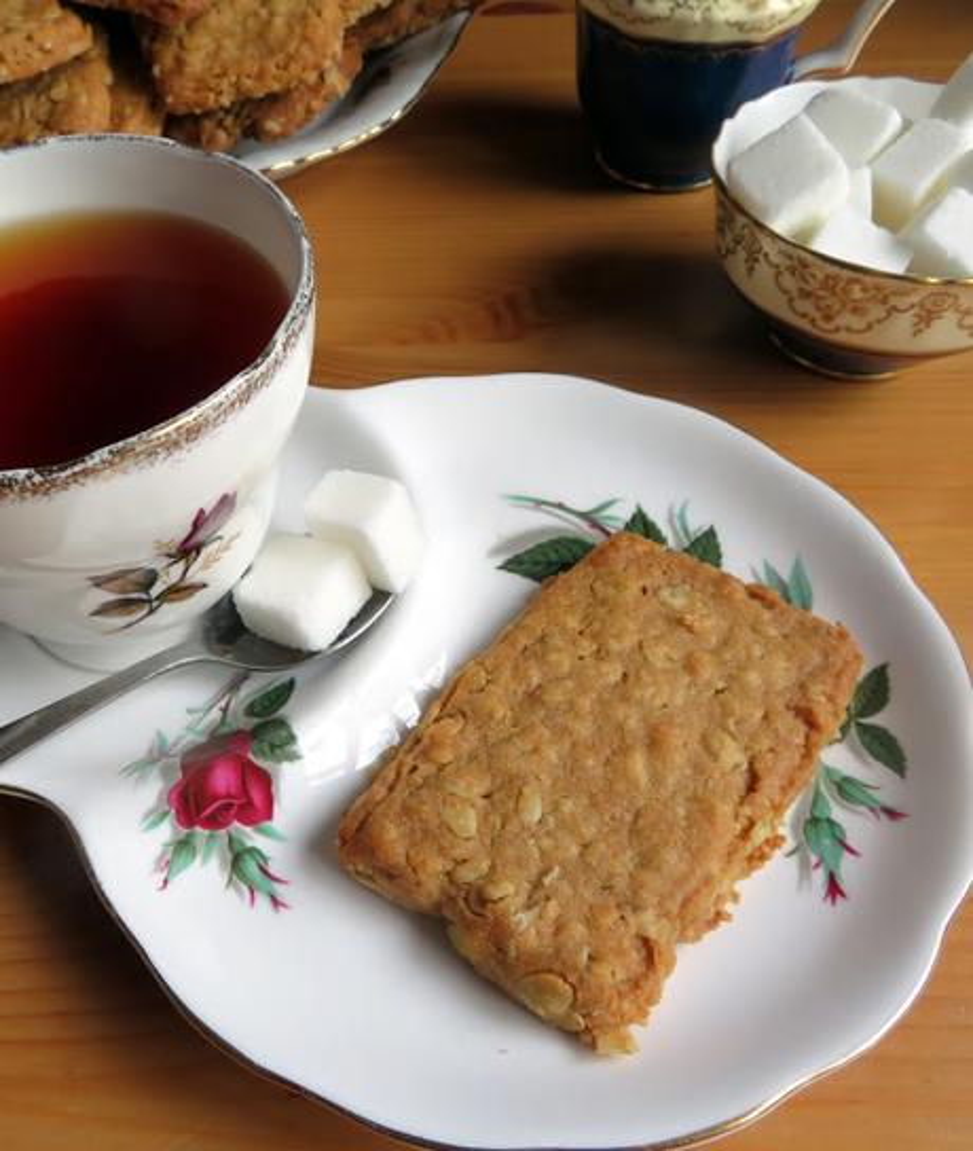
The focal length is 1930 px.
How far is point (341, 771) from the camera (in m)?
0.292
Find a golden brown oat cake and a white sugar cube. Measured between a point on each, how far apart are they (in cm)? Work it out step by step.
Golden brown oat cake: at (606, 777), depth ~ 28.1 cm
White sugar cube: at (301, 591), depth ~ 30.0 cm
Offset across the image ~ 5.3 cm
Depth offset = 30.0 - 28.1 = 1.9 cm
Straight-line distance = sqrt(offset across the image**2 + depth offset**2) = sqrt(5.3**2 + 1.9**2) = 5.6 cm
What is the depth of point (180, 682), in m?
0.302
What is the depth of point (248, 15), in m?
0.379
